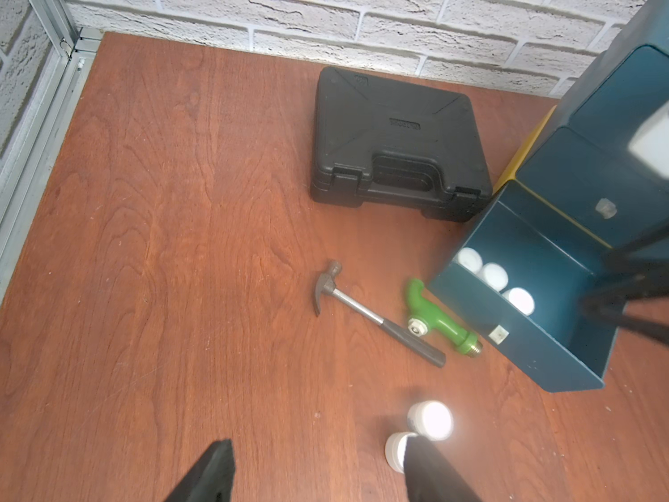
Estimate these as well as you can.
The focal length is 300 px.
* **the drawer at pixel x=549, y=353 lateral offset from jaws:** 240 mm right.
* **the drawer at pixel x=549, y=353 forward offset from the jaw tips along the approach axis:** 185 mm.
